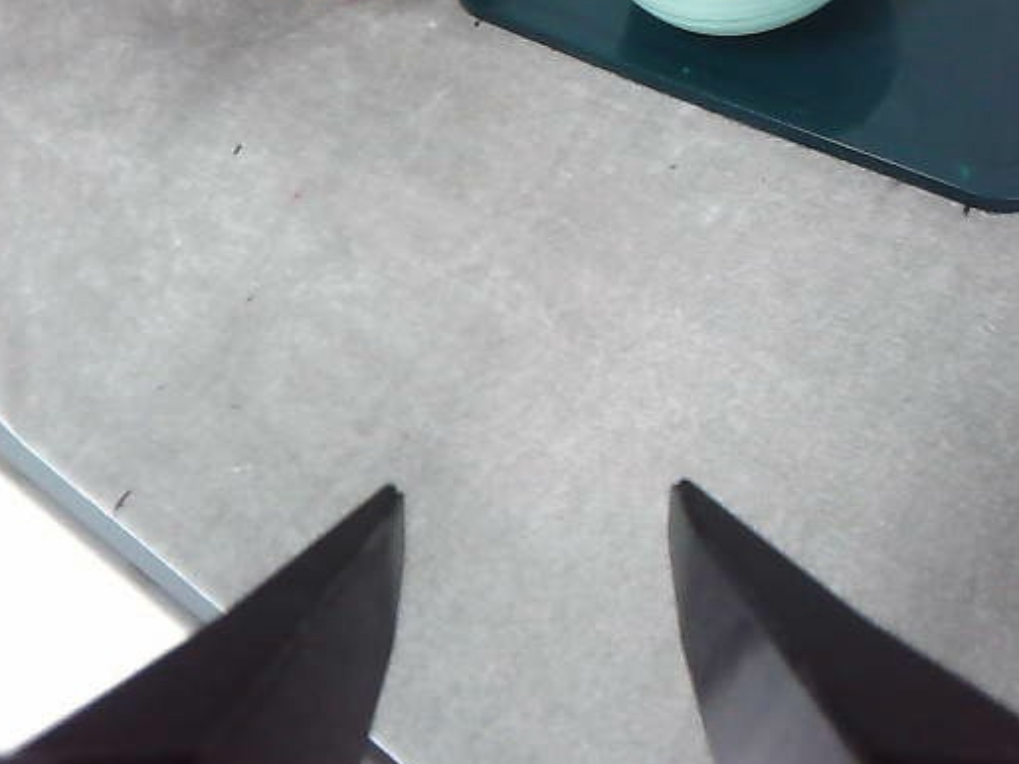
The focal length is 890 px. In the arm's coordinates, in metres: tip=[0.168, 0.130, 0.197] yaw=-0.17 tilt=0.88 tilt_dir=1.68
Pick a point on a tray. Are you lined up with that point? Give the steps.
Tray: at (992, 66)
Where the gripper would land if lowered vertically: (708, 646)
Error right in the picture ≈ 0.116 m
Error up in the picture ≈ 0.191 m
Picture right, in the arm's axes = (cos(yaw), sin(yaw)) = (cos(-0.17), sin(-0.17)) = (0.986, -0.169)
Picture up, in the arm's axes = (-sin(yaw), cos(yaw)) = (0.169, 0.986)
Move = error right · picture right + error up · picture up = 0.116 · (0.986, -0.169) + 0.191 · (0.169, 0.986) = (0.147, 0.169) m
Target = tip + move = (0.168, 0.130) + (0.147, 0.169) = (0.315, 0.299) m
Distance to move = √(0.147² + 0.169²) = 0.224 m
Lined up (within 0.02 m)? 0.224 ≥ 0.02, so no
